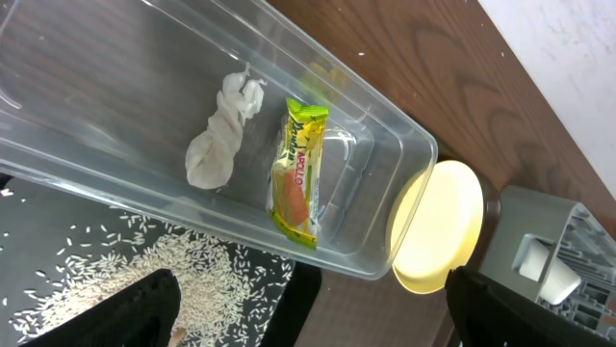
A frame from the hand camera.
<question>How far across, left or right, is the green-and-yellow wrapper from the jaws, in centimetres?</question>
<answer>1.2 cm left.</answer>
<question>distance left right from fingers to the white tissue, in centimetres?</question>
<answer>7.5 cm left.</answer>
